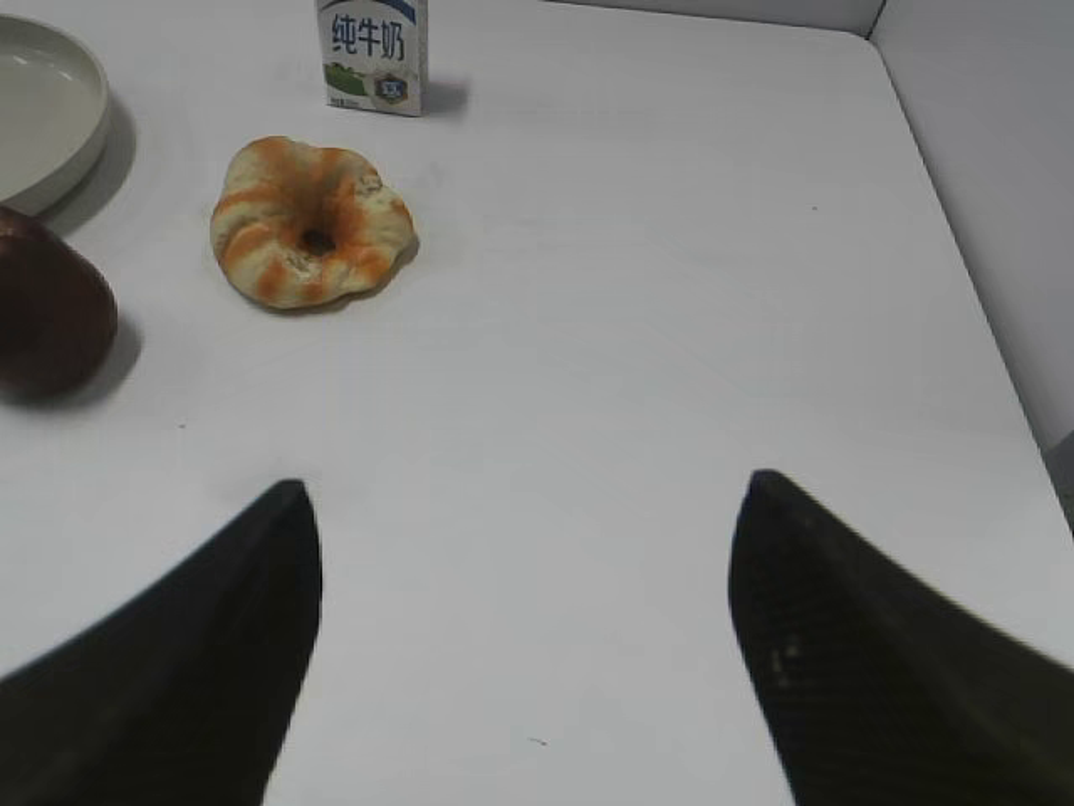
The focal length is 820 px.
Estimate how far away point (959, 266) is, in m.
0.454
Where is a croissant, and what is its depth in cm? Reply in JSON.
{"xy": [311, 220], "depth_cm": 41.9}
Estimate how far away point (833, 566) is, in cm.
9.1
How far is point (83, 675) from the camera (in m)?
0.073
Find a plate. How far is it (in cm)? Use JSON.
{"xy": [47, 106], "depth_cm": 47.7}
